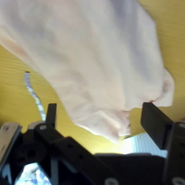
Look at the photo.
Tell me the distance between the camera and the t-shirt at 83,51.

Depth: 32.0 cm.

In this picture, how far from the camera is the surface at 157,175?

The camera is 8.8 cm from the surface at 157,175.

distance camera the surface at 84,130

About 43.6 cm from the camera.

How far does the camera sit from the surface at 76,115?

About 39.8 cm.

